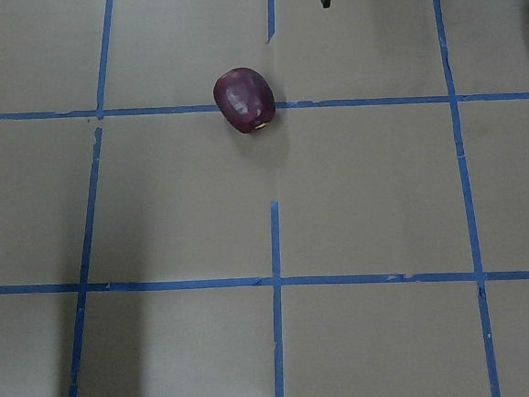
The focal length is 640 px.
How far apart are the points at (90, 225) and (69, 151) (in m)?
0.11
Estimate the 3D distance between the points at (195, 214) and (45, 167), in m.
0.22
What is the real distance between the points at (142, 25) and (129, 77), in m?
0.09
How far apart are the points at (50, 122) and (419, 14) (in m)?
0.55
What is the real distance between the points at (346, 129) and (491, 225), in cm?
22.0
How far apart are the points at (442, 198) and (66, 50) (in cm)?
57.1
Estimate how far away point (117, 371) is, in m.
0.75
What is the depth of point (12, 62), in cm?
93.9
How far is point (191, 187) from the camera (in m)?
0.84
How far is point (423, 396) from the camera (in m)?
0.72
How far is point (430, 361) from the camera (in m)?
0.74
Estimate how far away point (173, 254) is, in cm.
80.4
